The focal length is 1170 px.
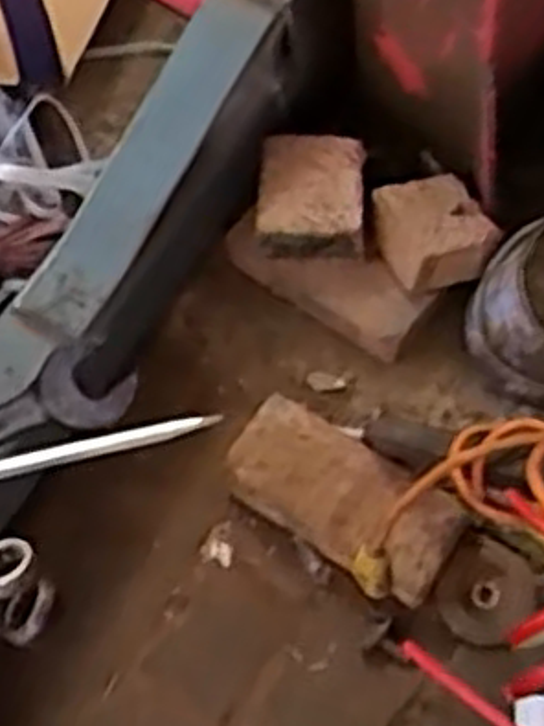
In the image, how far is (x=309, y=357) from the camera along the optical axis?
1.246 metres

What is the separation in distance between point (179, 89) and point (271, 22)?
0.117 meters

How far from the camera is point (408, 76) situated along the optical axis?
3.938 feet

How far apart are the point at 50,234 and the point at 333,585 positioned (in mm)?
481

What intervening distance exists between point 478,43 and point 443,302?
10.64 inches

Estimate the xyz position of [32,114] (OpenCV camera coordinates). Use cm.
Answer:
(-27.5, -28.5, 134.4)

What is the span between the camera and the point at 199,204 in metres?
1.274

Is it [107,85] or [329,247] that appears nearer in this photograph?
[329,247]

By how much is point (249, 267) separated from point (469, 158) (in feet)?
0.871

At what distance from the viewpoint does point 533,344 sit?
1.071 metres

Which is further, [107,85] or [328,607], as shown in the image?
[107,85]

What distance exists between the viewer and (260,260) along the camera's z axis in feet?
4.132

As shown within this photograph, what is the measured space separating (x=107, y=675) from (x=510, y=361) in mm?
490

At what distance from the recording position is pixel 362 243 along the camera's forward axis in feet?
4.004

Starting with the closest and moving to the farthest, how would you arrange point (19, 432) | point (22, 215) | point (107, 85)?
1. point (19, 432)
2. point (22, 215)
3. point (107, 85)

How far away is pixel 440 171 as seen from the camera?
4.079 feet

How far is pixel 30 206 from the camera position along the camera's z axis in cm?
127.5

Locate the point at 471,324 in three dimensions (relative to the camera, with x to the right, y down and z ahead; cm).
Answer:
(19.6, -3.8, 114.4)

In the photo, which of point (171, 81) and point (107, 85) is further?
point (107, 85)

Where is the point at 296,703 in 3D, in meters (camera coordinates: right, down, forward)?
(0.024, 0.316, 1.126)

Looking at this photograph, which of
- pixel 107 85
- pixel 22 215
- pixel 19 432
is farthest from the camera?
pixel 107 85

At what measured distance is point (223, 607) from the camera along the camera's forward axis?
3.825 feet

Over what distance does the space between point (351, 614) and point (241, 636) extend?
10.8 centimetres
